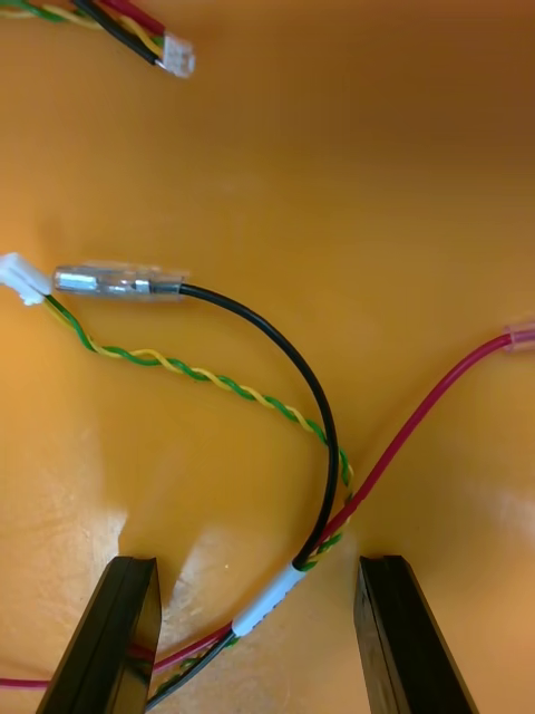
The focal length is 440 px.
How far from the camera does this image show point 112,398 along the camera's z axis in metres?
0.09

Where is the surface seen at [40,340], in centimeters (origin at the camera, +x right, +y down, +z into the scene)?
(-4.4, -0.3, 8.8)

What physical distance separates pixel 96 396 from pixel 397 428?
62mm

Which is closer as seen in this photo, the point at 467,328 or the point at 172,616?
the point at 467,328

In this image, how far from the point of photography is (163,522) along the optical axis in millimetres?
98

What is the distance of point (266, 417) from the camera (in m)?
0.09

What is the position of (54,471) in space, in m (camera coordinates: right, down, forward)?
(-0.045, 0.025, 0.096)

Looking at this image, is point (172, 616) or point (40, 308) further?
point (172, 616)

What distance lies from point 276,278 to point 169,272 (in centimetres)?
2.0

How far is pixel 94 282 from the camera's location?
79 mm

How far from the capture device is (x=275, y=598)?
0.10 m

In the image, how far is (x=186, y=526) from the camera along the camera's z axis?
0.10 metres

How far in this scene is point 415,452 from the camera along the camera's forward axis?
9.1cm

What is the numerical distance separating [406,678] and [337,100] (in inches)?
3.77

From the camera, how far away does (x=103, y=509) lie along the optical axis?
98 millimetres

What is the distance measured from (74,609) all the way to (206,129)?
0.367 feet

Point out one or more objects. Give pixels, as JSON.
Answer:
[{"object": "black cable", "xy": [322, 404]}, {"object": "red cable", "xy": [411, 418]}]

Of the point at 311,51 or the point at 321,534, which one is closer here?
the point at 311,51
